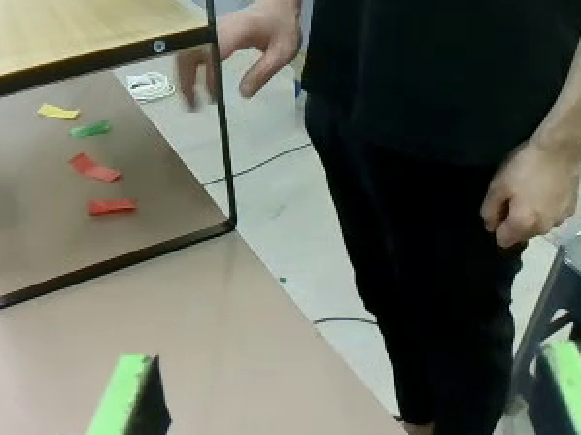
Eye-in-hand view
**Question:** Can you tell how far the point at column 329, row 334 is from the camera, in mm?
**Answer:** 1604 mm

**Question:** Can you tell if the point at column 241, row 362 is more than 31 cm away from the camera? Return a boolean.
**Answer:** true

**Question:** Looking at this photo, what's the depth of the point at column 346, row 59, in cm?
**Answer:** 70 cm

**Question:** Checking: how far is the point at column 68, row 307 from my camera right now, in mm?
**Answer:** 463 mm

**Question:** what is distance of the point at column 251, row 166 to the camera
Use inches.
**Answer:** 90 in

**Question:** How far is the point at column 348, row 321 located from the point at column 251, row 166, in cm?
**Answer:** 81 cm

